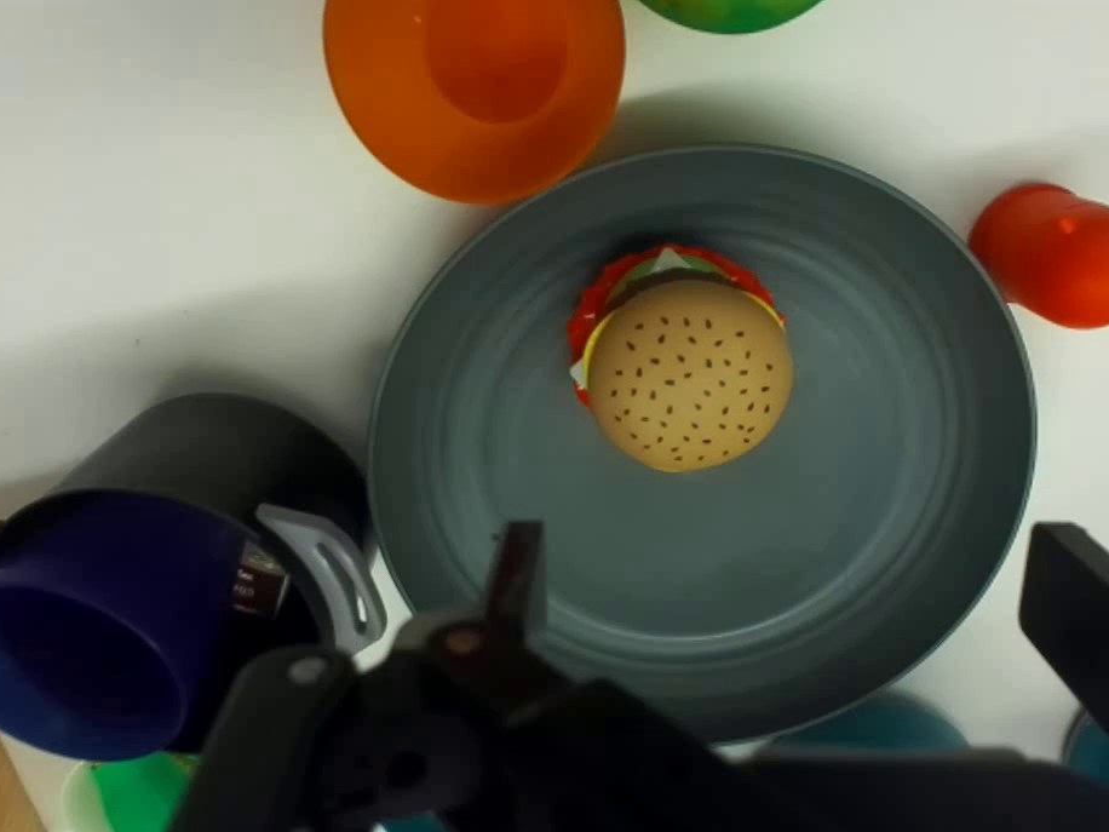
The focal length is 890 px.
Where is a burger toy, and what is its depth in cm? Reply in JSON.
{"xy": [690, 377], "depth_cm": 28.0}
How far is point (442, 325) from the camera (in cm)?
31.6
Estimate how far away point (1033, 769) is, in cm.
9.4
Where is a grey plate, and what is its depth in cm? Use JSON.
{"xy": [860, 521], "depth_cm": 38.0}
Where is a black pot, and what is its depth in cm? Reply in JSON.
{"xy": [217, 460], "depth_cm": 29.1}
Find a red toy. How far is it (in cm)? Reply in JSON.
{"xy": [1067, 253], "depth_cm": 28.6}
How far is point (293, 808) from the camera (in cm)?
8.7
